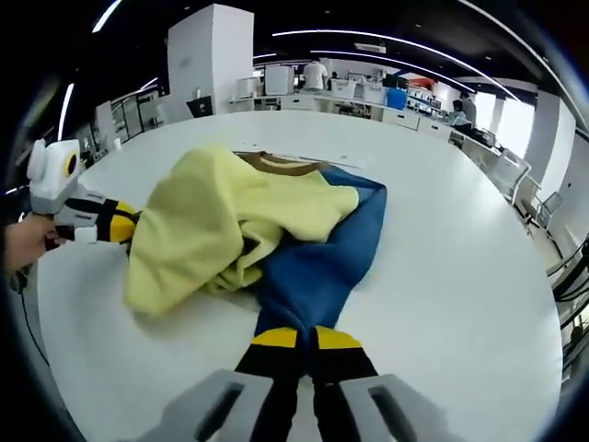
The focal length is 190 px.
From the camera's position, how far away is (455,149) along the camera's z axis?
57.2 cm

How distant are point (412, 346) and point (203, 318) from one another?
0.162 metres

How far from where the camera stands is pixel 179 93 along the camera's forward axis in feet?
5.961

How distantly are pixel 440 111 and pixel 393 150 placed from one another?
16.429ft

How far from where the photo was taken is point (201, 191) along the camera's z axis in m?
0.126

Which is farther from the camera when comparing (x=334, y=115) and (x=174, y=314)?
(x=334, y=115)

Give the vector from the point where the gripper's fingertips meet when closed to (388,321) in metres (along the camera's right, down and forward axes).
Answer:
(0.055, 0.011, 0.003)

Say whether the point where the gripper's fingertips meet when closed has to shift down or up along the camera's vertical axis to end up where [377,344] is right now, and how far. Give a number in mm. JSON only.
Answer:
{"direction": "down", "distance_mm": 23}

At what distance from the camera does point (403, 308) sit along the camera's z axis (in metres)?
0.138

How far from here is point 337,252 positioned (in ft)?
0.465

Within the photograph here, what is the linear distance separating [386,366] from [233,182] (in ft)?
0.581

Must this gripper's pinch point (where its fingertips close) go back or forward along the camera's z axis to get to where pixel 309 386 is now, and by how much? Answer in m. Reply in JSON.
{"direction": "back", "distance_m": 0.032}

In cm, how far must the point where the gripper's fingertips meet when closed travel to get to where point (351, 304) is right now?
2.9

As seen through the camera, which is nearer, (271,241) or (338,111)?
(271,241)

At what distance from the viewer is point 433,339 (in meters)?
0.115

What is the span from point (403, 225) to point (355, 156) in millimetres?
212

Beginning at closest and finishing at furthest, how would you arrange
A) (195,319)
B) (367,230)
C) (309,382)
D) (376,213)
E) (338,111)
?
(309,382), (195,319), (367,230), (376,213), (338,111)

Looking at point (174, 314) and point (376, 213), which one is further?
point (376, 213)

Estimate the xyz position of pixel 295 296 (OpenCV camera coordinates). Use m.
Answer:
(-0.005, 0.039, 0.121)

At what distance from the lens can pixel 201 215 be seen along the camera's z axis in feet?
0.414

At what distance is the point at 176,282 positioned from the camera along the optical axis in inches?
4.48

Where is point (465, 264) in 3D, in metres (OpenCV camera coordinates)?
(0.188, 0.033, 0.167)

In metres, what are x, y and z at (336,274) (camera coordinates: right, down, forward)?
(0.024, 0.028, 0.140)

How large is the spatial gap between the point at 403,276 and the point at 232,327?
151mm

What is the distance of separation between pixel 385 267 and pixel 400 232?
0.060 metres

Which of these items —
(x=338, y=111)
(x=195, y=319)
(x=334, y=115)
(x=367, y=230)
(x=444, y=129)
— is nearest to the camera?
(x=195, y=319)

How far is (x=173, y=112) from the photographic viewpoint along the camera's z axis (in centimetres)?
204.0
